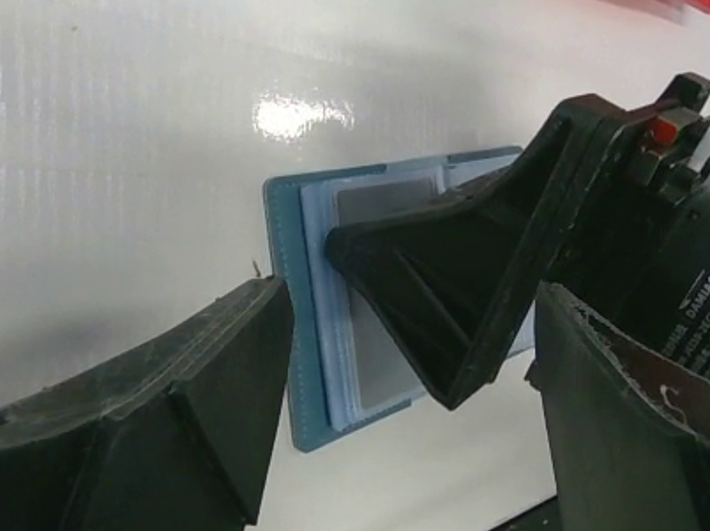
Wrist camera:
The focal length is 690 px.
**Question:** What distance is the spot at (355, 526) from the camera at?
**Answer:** Around 0.291 meters

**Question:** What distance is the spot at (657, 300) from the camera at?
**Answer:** Around 0.189 meters

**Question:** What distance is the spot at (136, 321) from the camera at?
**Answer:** Around 0.221 meters

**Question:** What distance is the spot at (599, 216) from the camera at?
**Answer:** Around 0.178 meters

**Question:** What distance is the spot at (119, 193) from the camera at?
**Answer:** Around 0.214 meters

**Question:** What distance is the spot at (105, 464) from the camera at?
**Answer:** Around 0.073 meters

